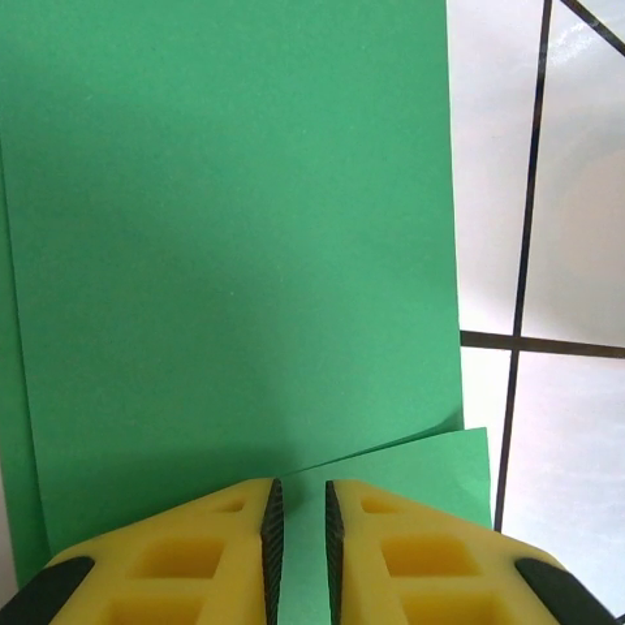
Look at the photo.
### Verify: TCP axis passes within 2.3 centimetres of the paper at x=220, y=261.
no

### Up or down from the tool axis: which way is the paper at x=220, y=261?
The gripper should go up.

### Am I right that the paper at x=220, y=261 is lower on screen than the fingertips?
No.

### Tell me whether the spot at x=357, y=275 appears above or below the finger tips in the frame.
In the frame, the spot at x=357, y=275 is above the finger tips.

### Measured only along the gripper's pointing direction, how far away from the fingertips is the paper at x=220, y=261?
14 millimetres ahead.

